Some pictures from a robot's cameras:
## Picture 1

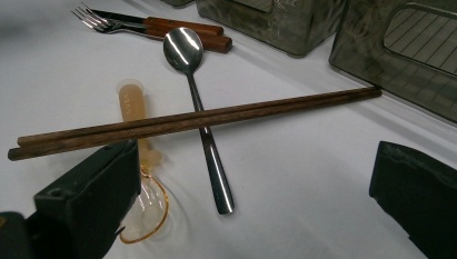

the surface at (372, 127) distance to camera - 16 cm
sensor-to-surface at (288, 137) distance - 16 cm
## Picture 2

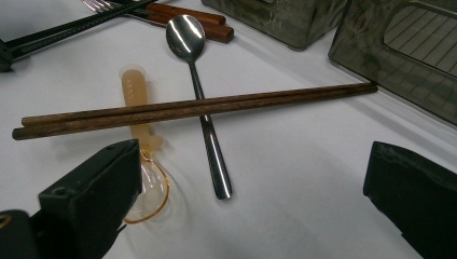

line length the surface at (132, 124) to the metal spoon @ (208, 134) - 5 cm
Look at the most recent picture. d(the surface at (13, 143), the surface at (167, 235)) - 14 cm
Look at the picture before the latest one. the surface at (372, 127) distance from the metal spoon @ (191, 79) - 14 cm
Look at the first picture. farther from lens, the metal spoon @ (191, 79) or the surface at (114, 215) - the metal spoon @ (191, 79)
